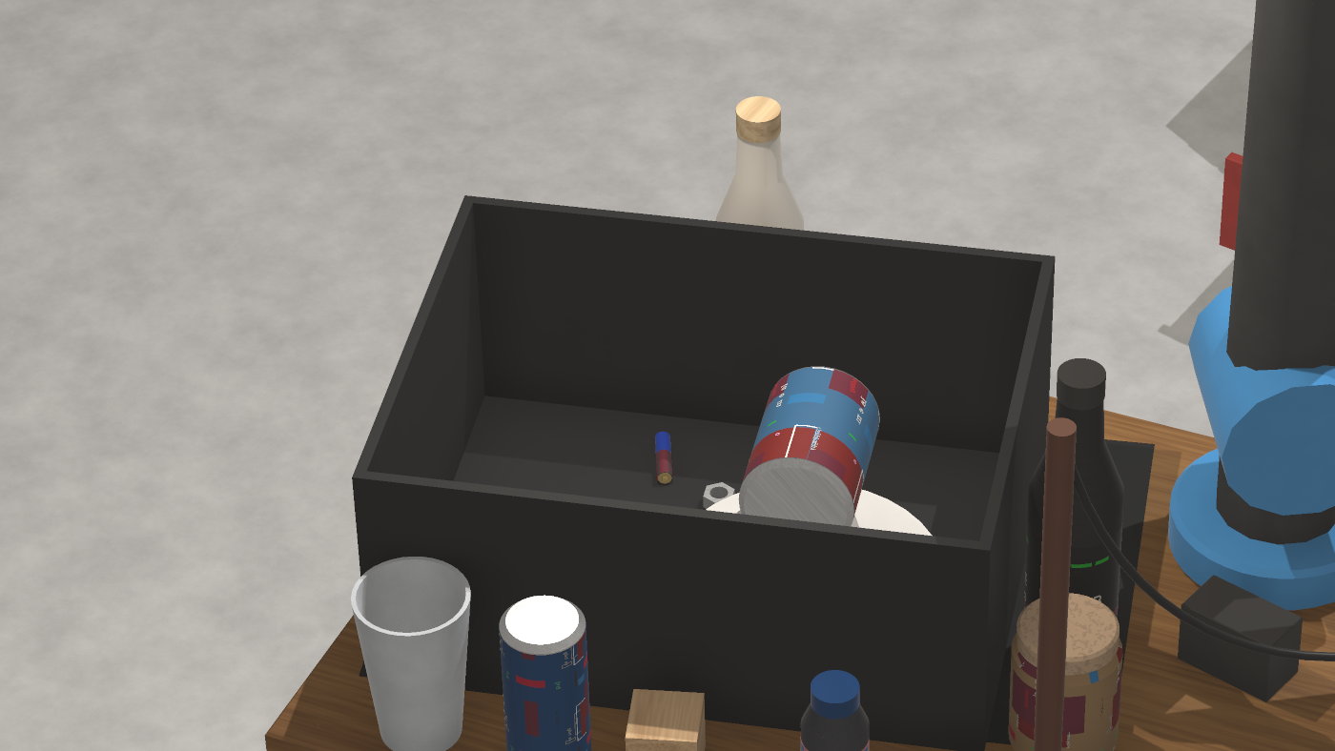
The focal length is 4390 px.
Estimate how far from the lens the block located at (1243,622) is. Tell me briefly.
Depth: 2.79 m.
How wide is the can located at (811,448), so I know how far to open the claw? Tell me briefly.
Somewhere near 0.07 m.
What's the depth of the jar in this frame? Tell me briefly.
About 2.70 m from the camera.
